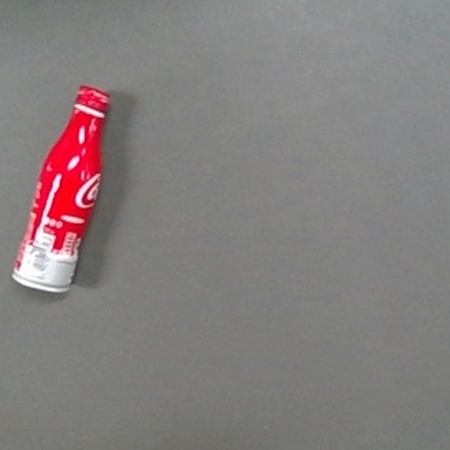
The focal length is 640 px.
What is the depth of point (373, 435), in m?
0.667
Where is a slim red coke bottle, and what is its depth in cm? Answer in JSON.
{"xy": [68, 184], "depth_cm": 58.2}
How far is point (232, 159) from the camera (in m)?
0.614
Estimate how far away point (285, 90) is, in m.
0.603
